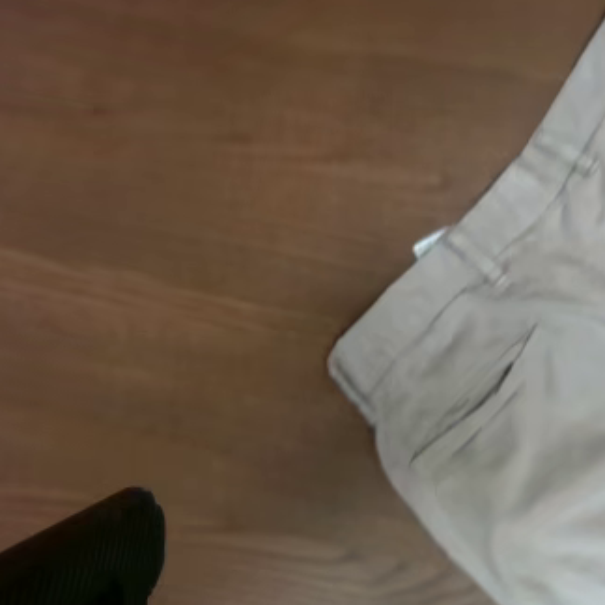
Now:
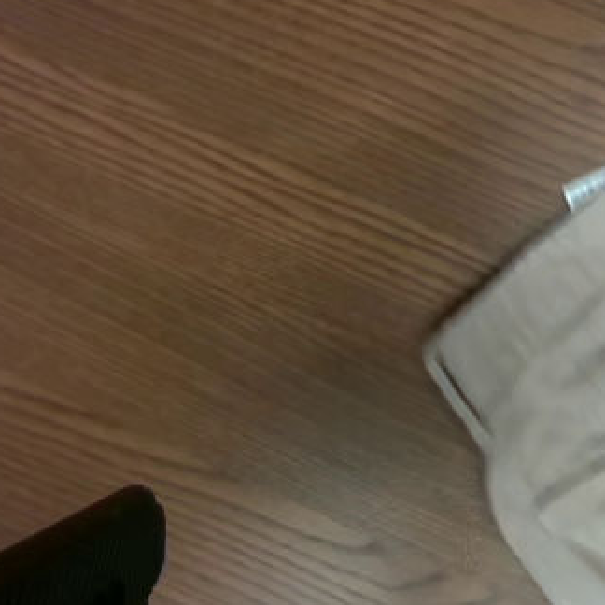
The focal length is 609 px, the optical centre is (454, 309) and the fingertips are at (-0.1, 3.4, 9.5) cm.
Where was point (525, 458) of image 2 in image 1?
[402, 429]
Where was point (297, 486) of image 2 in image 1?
[287, 523]
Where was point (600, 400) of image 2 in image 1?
[447, 382]
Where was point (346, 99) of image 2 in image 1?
[274, 249]
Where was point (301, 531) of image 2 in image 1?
[296, 556]
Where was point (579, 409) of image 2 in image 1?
[434, 390]
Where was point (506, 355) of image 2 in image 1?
[381, 357]
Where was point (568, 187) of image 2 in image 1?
[415, 244]
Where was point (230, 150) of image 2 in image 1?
[201, 297]
